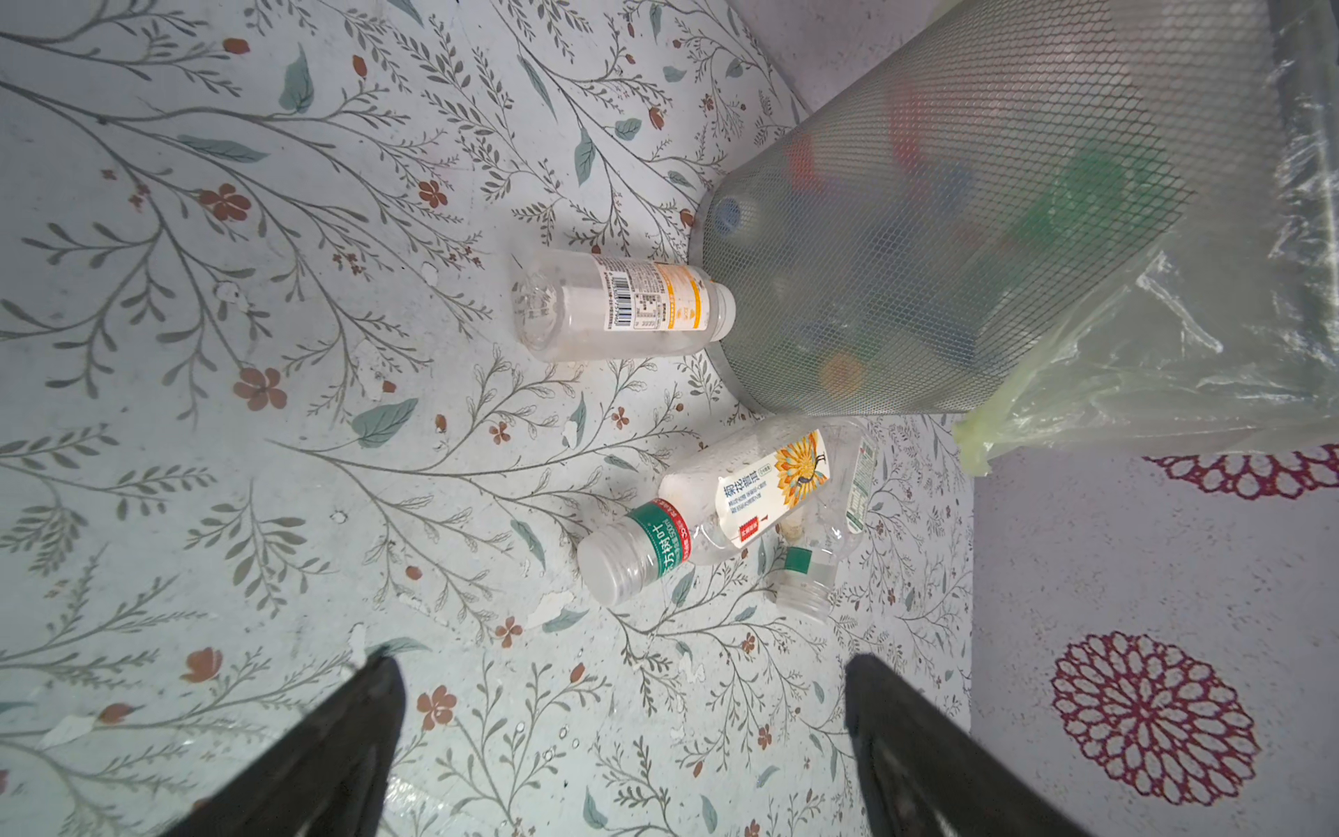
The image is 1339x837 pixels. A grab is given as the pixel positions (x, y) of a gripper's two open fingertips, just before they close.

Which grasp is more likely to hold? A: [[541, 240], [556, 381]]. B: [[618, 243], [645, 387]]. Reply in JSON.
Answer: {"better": "B", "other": "off_balance"}

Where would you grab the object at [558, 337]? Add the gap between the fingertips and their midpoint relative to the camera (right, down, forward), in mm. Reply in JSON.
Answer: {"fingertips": [[616, 252], [630, 377]], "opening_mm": 75, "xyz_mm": [-5, -59, 295]}

